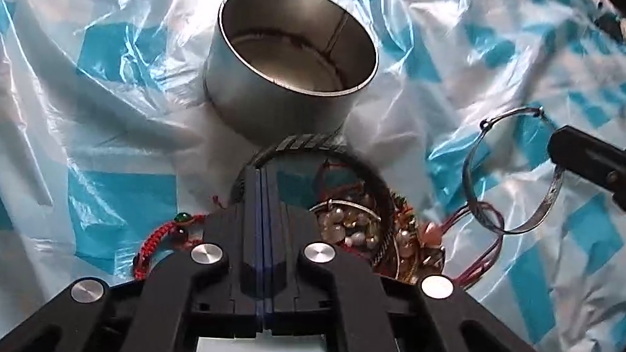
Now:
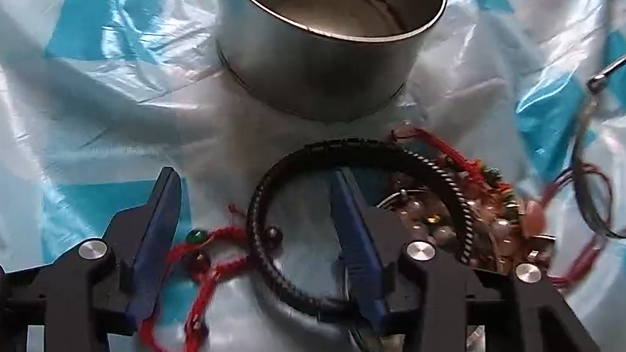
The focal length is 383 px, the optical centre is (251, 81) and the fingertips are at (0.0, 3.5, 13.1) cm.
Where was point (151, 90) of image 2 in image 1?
[155, 110]
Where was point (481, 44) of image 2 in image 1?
[406, 104]
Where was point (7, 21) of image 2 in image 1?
[42, 38]
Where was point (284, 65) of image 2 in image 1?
[252, 104]
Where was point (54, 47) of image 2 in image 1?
[82, 66]
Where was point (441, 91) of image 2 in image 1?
[368, 137]
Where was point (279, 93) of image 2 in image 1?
[246, 124]
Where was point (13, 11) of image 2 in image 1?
[48, 31]
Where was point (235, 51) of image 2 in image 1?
[218, 90]
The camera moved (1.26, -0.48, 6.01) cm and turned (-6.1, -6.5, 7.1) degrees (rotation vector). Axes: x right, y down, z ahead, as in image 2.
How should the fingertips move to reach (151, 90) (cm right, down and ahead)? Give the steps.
Same point in image 1: (155, 110)
Lens distortion: small
Without the rotation = (155, 110) rotated by (6.1, 6.5, -7.1) degrees = (202, 78)
Shift in x = 202 - 151 = 51 px
Pixels from centre = 202 - 251 = -49 px
Depth = (focal length * move right - pixels from centre * move ahead) / shift = (383 * 1.26 - (-49) * 6.01) / 51 = (482.58 - (-294.49)) / 51 = 777.07 / 51 = 15.2 cm
Right of the camera = (x - centre x) * depth / focal length = (151 - 251) * 15.2 / 383 = -4.0 cm
Down from the camera = (y - centre y) * depth / focal length = (90 - 81) * 15.2 / 383 = 0.4 cm
From the fingertips = (right, down, depth) - fingertips = (-4.0, 0.4, 15.2) - (0.0, 3.5, 13.1) = (-4.0, -3.1, 2.1) cm
Would closing now pinch that exact spot? no
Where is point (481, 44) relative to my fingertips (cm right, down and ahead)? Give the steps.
Same point in image 1: (406, 104)
Lens distortion: too large to triangulate
Estimated depth ≈ 16.8 cm
Right of the camera ≈ 11.6 cm
Down from the camera ≈ -1.9 cm
From the fingertips = (right, down, depth) - fingertips = (11.6, -1.9, 16.8) - (0.0, 3.5, 13.1) = (11.6, -5.4, 3.7) cm
Would closing now pinch that exact spot? no
